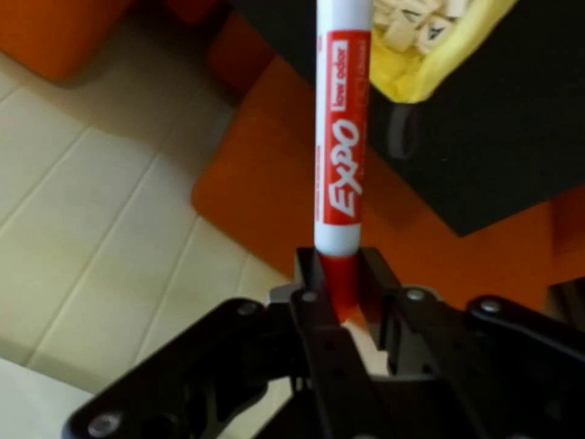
Operator: Who's closer to the camera, the spot at pixel (220, 172) or the spot at pixel (471, 196)? Return JSON.
Robot: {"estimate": "spot at pixel (471, 196)"}
Operator: Measure the spot at pixel (471, 196) to the spot at pixel (31, 178), straight line. Answer in cm. Return JSON.
Robot: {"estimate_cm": 41.9}
Operator: For this image, determine the depth of the spot at pixel (280, 202). Answer in cm. Return JSON.
Robot: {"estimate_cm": 55.1}
Operator: Which is nearer in depth, the spot at pixel (23, 356) or the spot at pixel (402, 383)? Return JSON.
Robot: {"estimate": "spot at pixel (402, 383)"}
Operator: Assess if the spot at pixel (243, 109) is at a larger distance from the camera than the spot at pixel (31, 178). Return JSON.
Robot: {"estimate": true}
